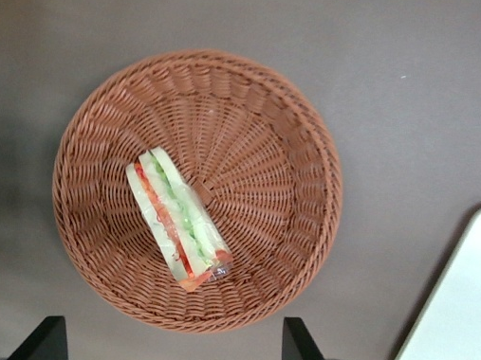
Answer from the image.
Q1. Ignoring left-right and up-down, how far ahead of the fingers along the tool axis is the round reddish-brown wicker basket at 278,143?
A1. Along where the gripper points, the separation between its tips and the round reddish-brown wicker basket at 278,143 is 0.252 m.

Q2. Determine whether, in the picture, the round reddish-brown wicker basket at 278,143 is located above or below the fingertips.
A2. The round reddish-brown wicker basket at 278,143 appears above the fingertips in the picture.

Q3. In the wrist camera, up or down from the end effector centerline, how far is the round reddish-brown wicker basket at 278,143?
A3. Viewed through the wrist-mounted camera, the round reddish-brown wicker basket at 278,143 is displaced vertically from the gripper's boresight by 0.078 m up.

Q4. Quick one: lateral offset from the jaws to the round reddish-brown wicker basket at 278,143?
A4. Laterally, the round reddish-brown wicker basket at 278,143 lies away from the gripper tips by 0.093 m to the right.

